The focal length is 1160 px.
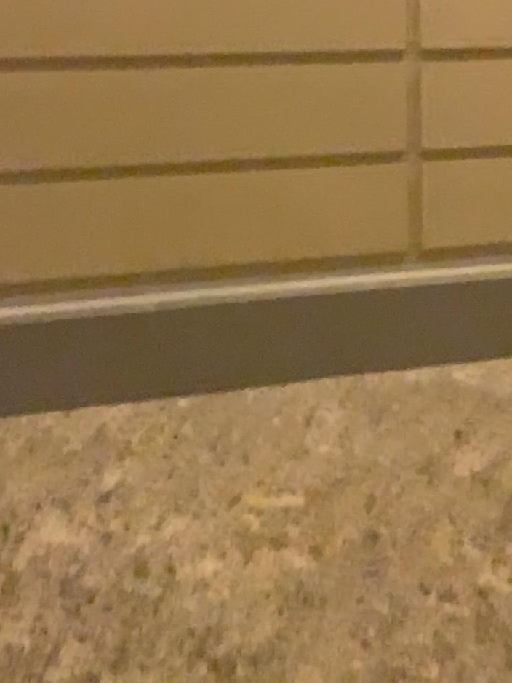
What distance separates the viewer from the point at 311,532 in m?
2.36

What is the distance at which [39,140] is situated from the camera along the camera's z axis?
3.09 meters

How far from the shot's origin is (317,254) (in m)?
3.41

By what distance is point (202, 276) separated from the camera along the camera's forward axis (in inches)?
130

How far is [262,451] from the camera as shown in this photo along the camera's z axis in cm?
285

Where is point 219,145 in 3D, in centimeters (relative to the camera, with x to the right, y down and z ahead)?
(-10, -55, 324)

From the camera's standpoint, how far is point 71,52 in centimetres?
306

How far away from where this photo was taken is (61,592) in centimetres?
215

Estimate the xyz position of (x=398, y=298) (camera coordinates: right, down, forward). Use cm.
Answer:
(43, -13, 348)

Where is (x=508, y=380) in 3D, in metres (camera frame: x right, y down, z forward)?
(0.73, 0.11, 3.39)

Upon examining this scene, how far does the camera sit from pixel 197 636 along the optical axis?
1967 mm

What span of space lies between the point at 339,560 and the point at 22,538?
0.63 metres

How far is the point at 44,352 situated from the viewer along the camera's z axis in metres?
3.16
